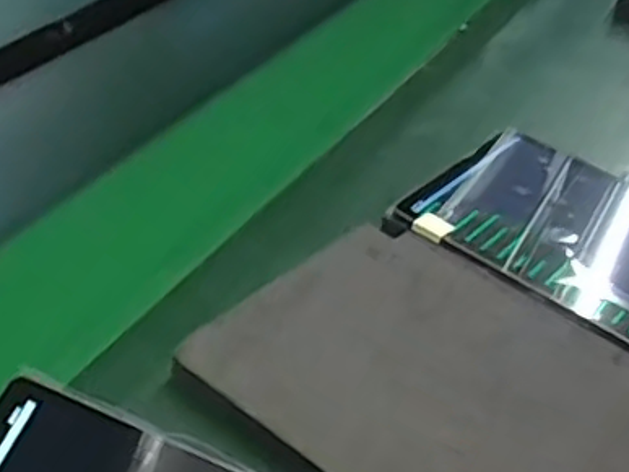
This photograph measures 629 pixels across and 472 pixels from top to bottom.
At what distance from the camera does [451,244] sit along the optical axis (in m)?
0.647

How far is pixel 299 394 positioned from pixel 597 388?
19.2 cm

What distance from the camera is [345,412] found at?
0.528 meters

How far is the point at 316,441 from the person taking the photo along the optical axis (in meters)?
0.507

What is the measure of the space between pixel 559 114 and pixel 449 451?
1.732ft

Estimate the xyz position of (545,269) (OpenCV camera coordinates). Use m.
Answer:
(0.164, 0.024, 0.633)

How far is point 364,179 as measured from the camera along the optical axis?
2.580 feet

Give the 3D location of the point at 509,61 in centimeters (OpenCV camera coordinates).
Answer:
(20.9, -18.7, 96.6)

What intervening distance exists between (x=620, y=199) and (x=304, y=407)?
334 millimetres

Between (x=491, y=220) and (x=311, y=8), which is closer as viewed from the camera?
(x=491, y=220)

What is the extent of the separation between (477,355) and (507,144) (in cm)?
23.0

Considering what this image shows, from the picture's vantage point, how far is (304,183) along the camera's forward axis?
740 millimetres

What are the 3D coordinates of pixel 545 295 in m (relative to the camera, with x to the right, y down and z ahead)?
(0.159, 0.041, 0.612)

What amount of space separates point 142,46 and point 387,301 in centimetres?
111.6

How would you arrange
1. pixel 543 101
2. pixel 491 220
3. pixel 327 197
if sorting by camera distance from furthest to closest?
pixel 543 101
pixel 327 197
pixel 491 220

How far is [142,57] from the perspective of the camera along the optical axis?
1.614 m

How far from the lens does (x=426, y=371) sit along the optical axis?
1.844 feet

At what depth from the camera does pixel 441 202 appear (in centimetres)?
68.7

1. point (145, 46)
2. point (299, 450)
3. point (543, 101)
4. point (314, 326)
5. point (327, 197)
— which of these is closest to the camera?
point (299, 450)

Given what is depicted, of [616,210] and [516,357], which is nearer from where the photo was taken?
[516,357]

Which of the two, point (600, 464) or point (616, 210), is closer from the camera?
point (600, 464)

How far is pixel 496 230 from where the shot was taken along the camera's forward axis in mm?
660

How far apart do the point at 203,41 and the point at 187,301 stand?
1.090 metres
